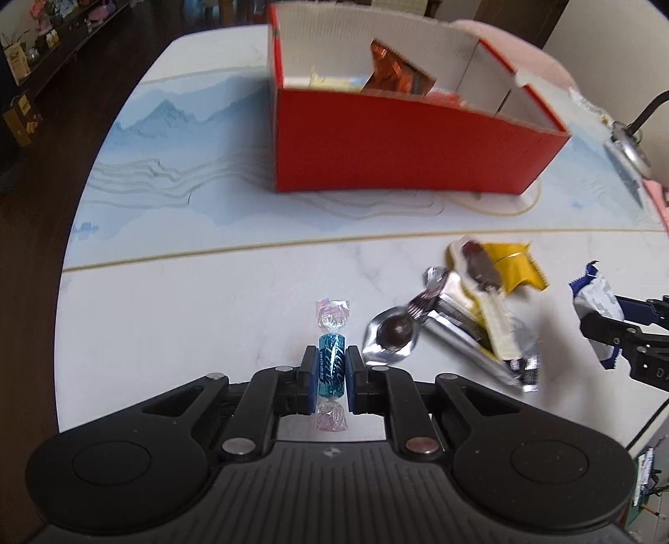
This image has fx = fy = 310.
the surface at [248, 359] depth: 20.1 cm
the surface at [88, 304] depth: 19.5 cm
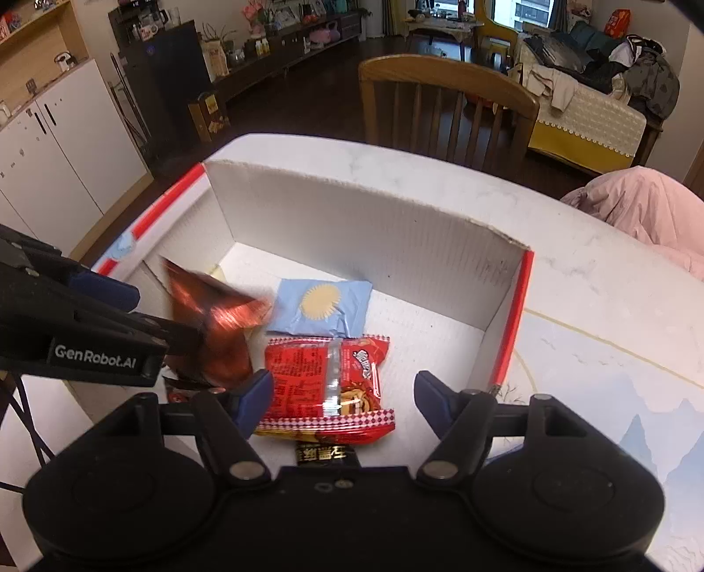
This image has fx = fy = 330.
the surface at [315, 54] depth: 288.9 cm
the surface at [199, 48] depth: 155.1 cm
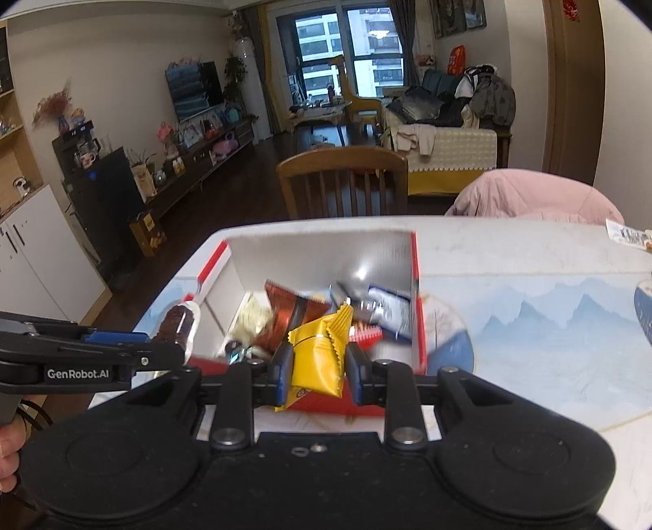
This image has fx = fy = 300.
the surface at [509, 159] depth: 168.3 cm
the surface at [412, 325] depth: 37.6 cm
